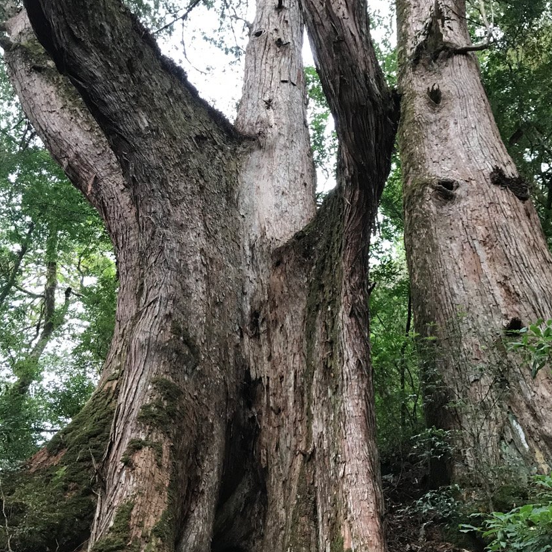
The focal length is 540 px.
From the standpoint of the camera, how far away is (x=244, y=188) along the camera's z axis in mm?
4572

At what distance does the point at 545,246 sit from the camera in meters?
3.99

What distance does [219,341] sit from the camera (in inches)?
134

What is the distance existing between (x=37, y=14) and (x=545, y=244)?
3753 millimetres

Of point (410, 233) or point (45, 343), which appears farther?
point (45, 343)

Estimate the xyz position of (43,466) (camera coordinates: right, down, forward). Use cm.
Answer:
(-147, 120, 338)

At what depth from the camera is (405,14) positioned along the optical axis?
20.3 ft

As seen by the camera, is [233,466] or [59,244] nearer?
[233,466]

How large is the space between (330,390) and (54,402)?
5.52 metres

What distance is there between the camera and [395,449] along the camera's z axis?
451cm

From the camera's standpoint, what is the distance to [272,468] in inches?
124

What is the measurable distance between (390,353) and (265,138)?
2314 millimetres

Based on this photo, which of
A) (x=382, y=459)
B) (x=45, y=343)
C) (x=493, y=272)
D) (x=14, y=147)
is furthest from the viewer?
(x=45, y=343)

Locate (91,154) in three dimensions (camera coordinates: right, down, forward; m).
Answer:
(-1.64, -1.08, 4.77)

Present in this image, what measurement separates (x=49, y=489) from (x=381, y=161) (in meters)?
2.67

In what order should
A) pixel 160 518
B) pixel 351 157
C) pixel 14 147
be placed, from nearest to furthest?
pixel 160 518 < pixel 351 157 < pixel 14 147

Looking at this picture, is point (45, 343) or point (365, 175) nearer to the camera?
point (365, 175)

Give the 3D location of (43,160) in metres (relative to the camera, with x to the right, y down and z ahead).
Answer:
(-4.26, -2.13, 9.88)

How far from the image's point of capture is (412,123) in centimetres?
506

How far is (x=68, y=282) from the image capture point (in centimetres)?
1820

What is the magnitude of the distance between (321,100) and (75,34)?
8.84 metres

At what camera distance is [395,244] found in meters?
11.5

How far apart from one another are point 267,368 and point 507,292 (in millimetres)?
1717
